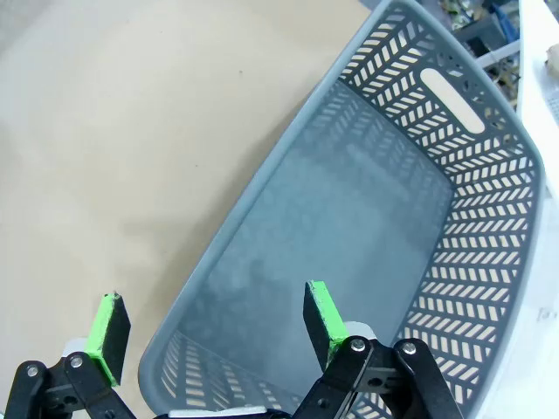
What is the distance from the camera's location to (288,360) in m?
0.249

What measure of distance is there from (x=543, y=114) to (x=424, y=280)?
56.6cm

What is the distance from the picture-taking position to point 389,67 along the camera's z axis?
25.1 centimetres

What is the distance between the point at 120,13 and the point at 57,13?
7.3 centimetres

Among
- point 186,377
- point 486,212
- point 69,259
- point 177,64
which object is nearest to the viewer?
point 186,377

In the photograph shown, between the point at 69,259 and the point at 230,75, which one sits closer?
the point at 69,259

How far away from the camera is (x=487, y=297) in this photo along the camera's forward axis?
0.222 metres

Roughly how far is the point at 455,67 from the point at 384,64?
0.214 feet

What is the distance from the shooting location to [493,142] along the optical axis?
24.9 centimetres

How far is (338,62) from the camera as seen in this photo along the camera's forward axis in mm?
155

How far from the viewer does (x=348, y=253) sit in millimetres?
278

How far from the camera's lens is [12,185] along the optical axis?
0.192 m

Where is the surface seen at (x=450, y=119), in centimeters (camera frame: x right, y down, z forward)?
(16.1, -9.2, 26.1)

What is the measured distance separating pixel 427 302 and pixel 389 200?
4.30 inches

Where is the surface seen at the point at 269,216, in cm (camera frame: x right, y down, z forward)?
(-0.8, 0.0, 25.8)

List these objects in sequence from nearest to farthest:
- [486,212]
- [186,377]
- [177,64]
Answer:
[186,377], [177,64], [486,212]

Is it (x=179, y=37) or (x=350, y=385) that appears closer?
(x=350, y=385)

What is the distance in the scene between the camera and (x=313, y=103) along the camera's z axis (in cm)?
14.8

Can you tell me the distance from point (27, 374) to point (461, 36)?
86.64 inches

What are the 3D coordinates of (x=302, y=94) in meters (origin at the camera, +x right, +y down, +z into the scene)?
(0.022, -0.115, 0.284)

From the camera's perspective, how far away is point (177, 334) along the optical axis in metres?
0.220

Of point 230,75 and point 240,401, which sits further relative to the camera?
point 230,75

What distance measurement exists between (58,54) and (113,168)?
0.131 metres
